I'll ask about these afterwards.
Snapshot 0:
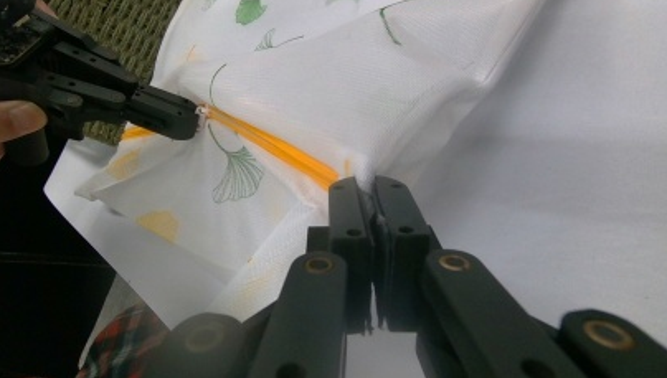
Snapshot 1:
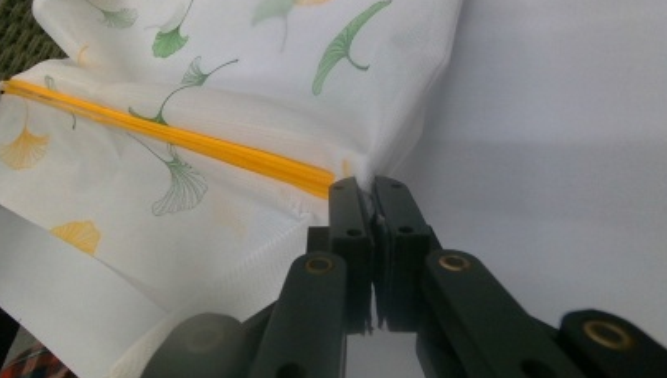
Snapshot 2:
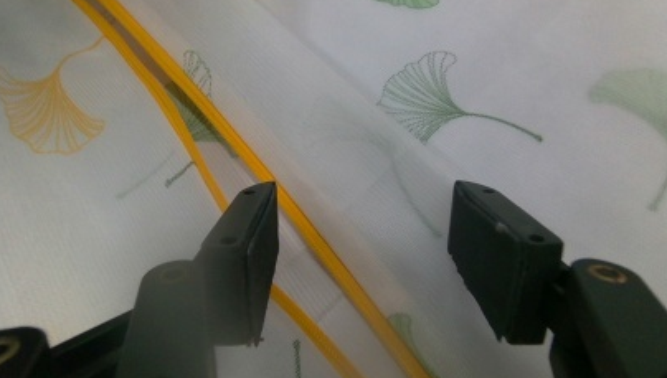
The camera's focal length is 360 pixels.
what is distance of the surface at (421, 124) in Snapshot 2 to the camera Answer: Approx. 13.6 cm
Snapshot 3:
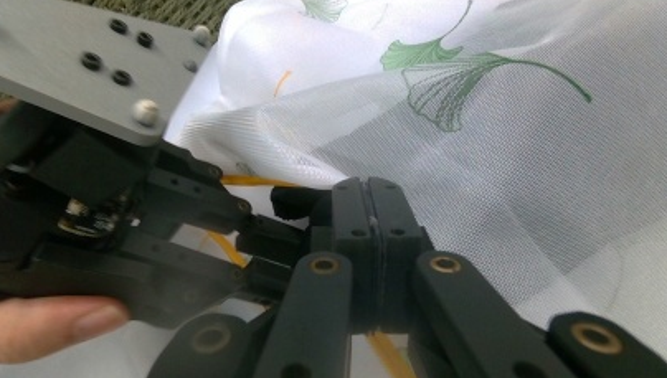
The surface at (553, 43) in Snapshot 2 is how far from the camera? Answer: Approx. 14.9 cm
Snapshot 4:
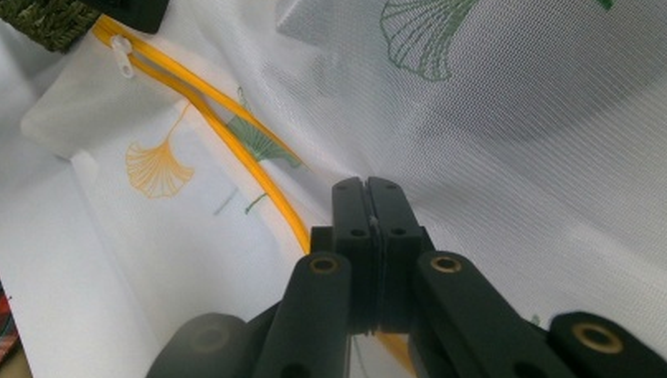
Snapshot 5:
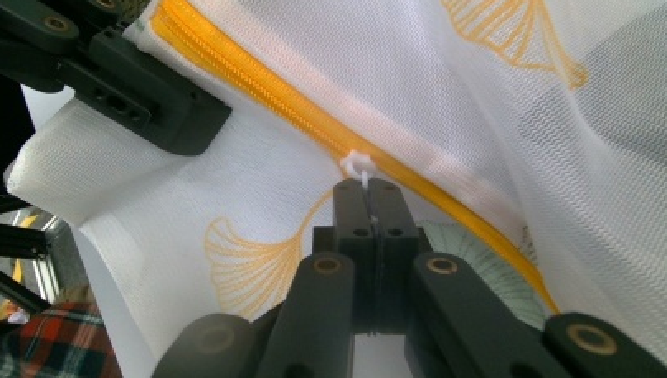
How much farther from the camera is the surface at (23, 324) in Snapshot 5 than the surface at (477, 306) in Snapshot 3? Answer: 21.3 cm
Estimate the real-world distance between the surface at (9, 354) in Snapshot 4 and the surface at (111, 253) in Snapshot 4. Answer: Approx. 13.8 cm
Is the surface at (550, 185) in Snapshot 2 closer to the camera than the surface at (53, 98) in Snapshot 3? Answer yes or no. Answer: No
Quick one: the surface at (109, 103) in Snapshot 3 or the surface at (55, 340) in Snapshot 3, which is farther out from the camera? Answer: The surface at (55, 340) in Snapshot 3
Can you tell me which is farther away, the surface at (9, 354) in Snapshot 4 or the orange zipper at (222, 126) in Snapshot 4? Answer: The surface at (9, 354) in Snapshot 4
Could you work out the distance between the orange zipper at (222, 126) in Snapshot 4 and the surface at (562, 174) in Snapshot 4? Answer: Approx. 16.0 cm
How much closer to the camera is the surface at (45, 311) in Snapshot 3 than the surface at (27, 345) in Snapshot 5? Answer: 18.7 cm
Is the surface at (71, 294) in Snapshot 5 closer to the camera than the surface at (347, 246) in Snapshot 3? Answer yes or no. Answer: No
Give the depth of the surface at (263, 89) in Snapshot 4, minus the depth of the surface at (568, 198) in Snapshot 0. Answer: 5.2 cm
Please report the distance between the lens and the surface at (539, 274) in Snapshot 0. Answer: Approx. 12.4 cm
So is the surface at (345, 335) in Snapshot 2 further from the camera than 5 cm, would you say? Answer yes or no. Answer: Yes
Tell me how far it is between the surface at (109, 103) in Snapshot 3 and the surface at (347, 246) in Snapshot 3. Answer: Approx. 6.7 cm
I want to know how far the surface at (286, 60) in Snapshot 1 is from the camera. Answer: Approx. 22.4 cm
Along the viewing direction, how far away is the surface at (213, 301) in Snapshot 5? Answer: Approx. 16.7 cm
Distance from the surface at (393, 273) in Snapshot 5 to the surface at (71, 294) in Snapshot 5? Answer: Approx. 34.1 cm
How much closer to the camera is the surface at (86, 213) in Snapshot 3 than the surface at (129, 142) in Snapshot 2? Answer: 5.1 cm
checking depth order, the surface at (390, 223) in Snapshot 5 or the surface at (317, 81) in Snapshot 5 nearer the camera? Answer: The surface at (390, 223) in Snapshot 5
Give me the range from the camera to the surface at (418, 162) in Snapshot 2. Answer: Approx. 12.9 cm
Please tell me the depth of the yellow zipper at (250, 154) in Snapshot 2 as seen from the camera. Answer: Approx. 13.6 cm
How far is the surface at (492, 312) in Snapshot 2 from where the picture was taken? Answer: Approx. 7.8 cm
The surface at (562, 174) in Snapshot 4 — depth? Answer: Approx. 13.5 cm
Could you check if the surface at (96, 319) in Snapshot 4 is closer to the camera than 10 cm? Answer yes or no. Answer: No
